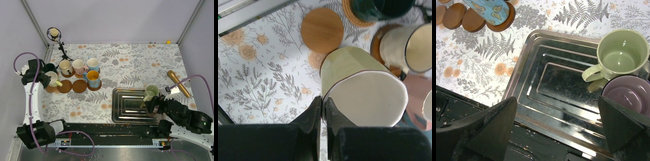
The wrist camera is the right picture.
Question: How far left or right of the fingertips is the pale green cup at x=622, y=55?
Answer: It comes to 14.9 cm to the right.

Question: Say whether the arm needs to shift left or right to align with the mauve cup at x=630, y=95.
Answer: Right for the mauve cup at x=630, y=95.

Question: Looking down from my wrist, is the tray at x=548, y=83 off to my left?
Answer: yes

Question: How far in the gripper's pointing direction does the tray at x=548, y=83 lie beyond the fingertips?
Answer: That'd be 15.8 cm.

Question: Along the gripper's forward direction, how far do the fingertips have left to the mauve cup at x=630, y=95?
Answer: 9.5 cm in the pointing direction.

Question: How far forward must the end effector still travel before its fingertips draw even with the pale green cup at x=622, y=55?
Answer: Around 17.9 cm forward.

